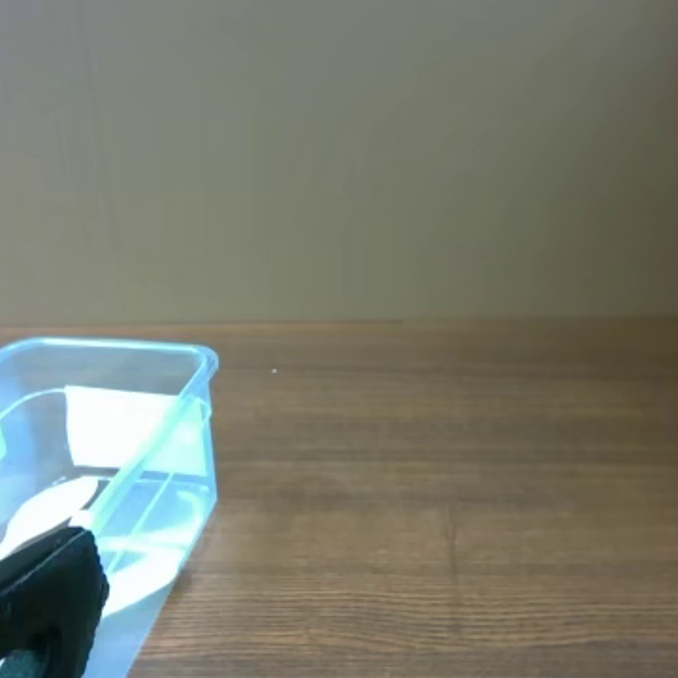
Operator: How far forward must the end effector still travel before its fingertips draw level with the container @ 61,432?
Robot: 9.9 in
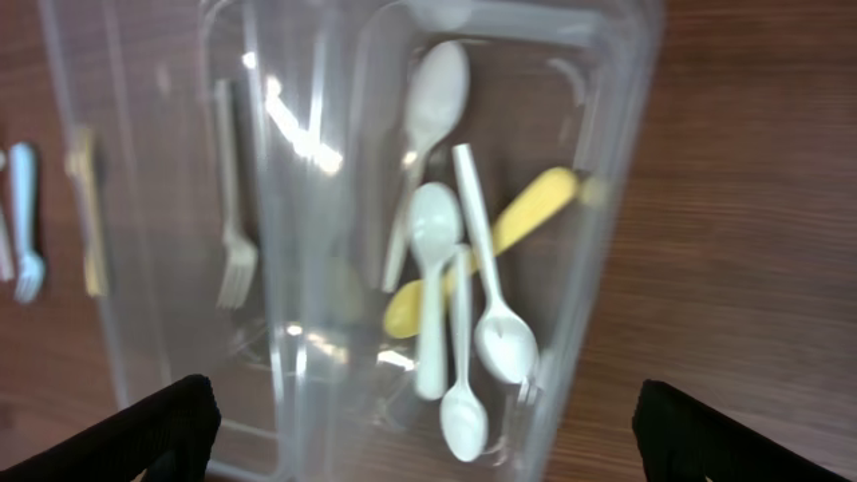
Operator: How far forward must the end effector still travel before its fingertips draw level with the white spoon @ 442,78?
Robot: 8.2 in
